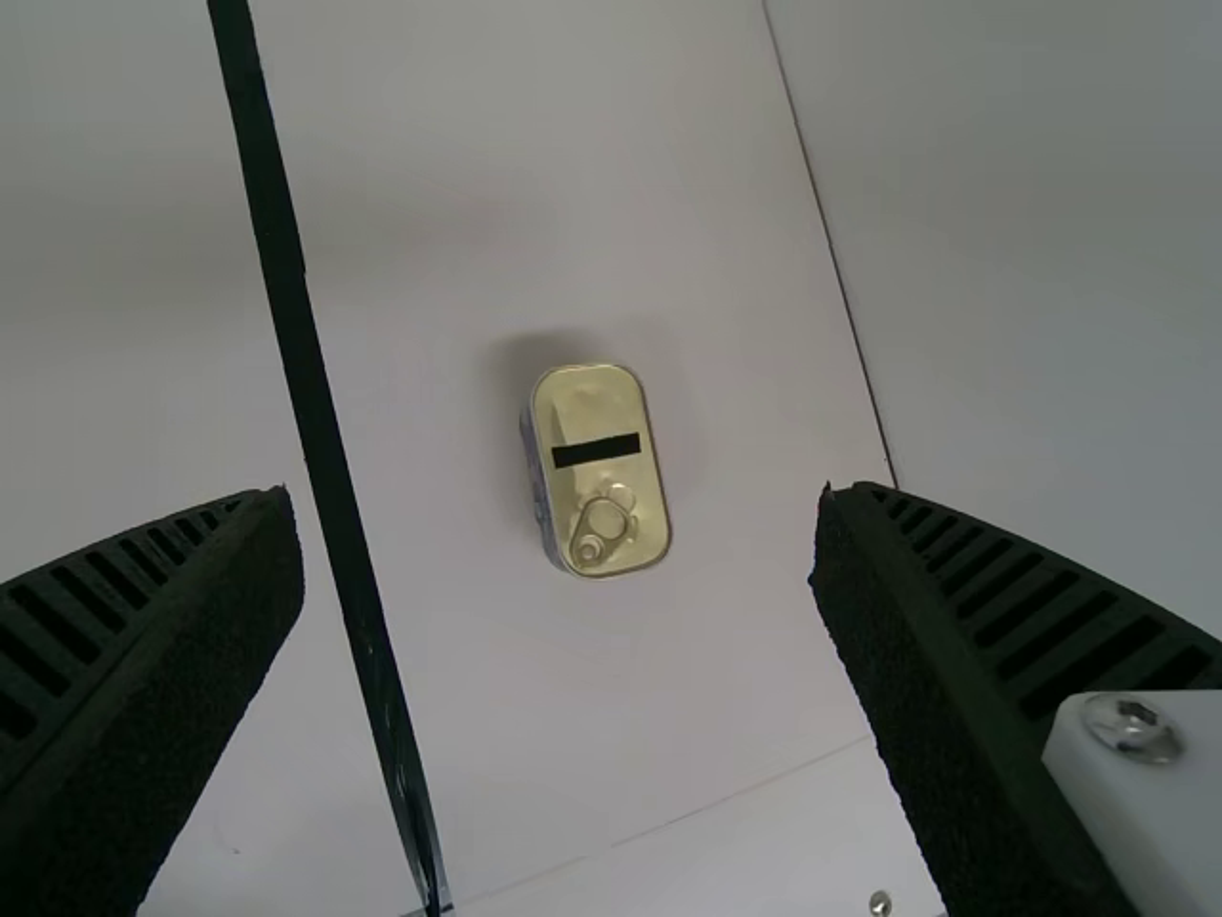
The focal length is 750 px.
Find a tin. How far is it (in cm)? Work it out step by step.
Pixel: (600, 480)
Endpoints: (574, 365), (614, 575)
Size in the image = √((614 − 574)² + (575 − 365)²) = 214 px
Physical size ≈ 9.9 cm
Distance from the camera = focal length × physical size ÷ size in the image = 750 × 9.9 ÷ 214 = 34.7 cm
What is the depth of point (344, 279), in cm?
37.4
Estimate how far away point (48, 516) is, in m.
0.324
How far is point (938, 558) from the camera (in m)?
0.093
